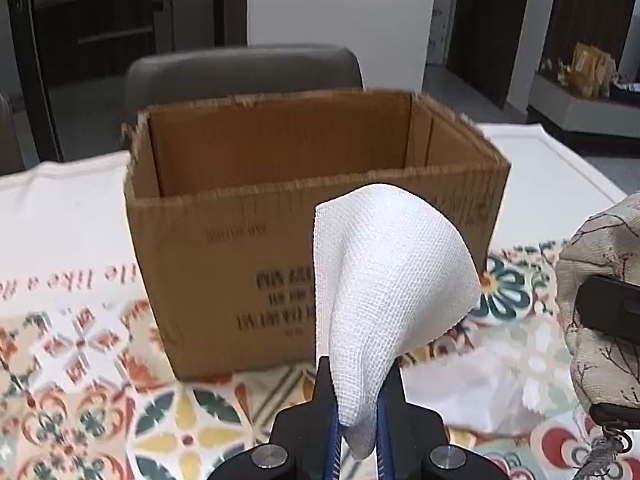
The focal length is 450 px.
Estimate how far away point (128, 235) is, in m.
0.43
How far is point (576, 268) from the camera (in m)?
0.15
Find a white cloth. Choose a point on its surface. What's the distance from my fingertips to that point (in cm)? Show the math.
Where the fingertips would meet: at (356, 374), depth ≈ 13.1 cm
White cloth: at (383, 287), depth ≈ 11.9 cm
Forward = object depth − fingertip depth = 11.9 − 13.1 = -1.2 cm
Right of the fingertips ≈ 0.7 cm
Down from the fingertips ≈ -2.7 cm
Total distance = √(forward² + right² + down²) = √((-1.2)² + 0.7² + (-2.7)²) = 3.0 cm
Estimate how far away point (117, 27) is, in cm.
253.9
